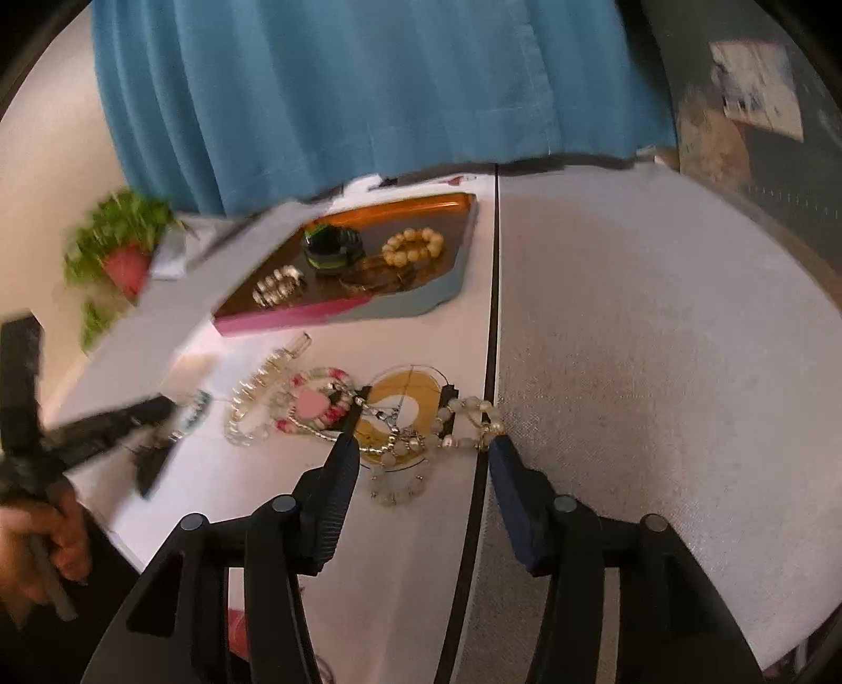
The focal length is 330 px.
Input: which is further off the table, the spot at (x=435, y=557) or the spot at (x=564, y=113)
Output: The spot at (x=564, y=113)
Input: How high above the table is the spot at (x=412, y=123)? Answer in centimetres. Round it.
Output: Around 11cm
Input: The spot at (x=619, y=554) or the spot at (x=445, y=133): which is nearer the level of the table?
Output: The spot at (x=619, y=554)
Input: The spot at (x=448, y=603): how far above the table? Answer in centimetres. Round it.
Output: Around 0cm
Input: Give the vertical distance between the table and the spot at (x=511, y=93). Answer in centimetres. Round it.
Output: Around 14cm
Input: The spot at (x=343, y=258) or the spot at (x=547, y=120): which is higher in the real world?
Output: The spot at (x=547, y=120)
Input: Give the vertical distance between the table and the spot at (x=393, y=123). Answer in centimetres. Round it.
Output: Around 12cm
